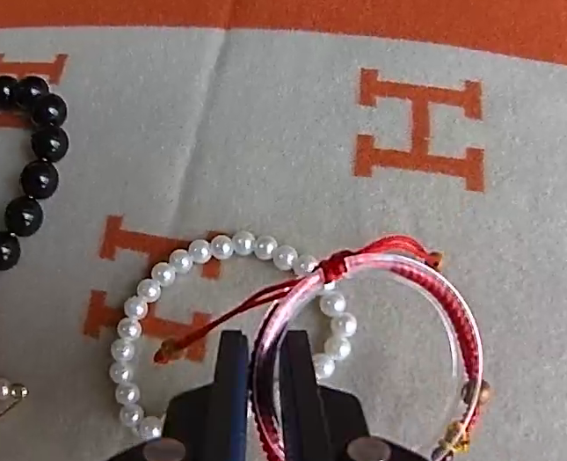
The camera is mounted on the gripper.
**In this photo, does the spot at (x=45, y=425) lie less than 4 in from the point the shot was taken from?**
nope

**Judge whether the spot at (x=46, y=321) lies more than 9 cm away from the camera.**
yep

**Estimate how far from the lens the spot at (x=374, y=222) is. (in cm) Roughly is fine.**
17 cm

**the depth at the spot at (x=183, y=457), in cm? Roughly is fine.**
8 cm

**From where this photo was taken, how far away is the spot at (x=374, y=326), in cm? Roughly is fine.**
16 cm

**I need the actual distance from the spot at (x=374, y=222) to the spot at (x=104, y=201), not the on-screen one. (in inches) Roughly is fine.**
4 in

